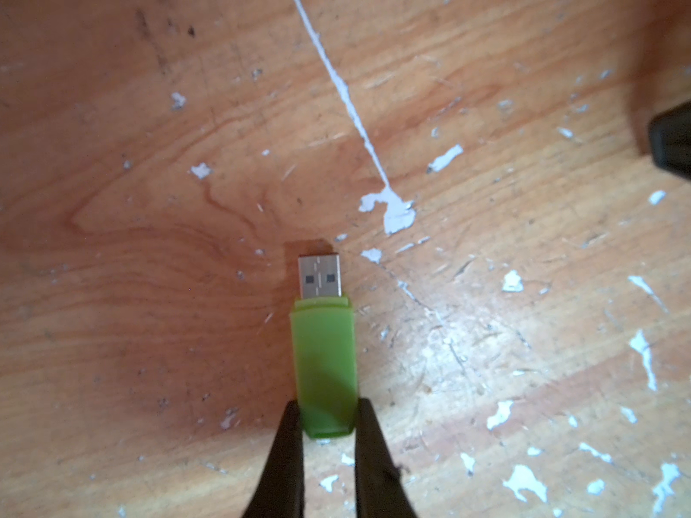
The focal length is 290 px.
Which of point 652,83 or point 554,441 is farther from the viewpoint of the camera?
point 554,441

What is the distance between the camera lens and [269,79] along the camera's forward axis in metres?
0.074

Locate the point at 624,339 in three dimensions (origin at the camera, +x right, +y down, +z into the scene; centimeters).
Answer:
(9.1, 2.5, 10.0)

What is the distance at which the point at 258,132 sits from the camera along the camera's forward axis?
0.252 feet

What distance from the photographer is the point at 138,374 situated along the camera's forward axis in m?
0.088

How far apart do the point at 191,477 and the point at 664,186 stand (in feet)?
0.564

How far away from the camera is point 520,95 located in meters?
0.081

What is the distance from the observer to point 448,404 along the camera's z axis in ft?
0.329

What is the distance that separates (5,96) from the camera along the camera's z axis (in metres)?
0.069

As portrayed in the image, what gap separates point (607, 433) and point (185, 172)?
0.524 feet

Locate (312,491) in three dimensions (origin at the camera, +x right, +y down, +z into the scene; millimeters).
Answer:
(-12, 76, 103)

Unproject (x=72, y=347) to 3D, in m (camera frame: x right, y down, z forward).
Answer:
(-0.082, 0.025, 0.084)

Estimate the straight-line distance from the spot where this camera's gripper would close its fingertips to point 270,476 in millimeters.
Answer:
33

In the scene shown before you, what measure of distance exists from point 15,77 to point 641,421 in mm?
214

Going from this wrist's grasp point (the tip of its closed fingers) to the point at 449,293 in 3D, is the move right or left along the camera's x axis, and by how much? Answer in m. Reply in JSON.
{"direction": "right", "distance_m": 0.037}

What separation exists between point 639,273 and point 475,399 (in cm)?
6.3

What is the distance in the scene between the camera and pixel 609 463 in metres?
0.111

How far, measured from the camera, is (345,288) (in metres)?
0.089

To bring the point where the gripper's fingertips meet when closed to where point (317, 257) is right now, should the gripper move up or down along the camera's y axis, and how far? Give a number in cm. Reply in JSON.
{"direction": "up", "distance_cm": 4.8}

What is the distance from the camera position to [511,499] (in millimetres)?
110

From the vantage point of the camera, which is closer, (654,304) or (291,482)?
(291,482)

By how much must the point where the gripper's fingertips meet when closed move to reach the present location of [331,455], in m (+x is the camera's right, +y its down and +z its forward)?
(0.000, 0.015, 0.004)

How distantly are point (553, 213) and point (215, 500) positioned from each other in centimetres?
14.0

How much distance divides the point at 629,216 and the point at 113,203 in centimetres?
15.1
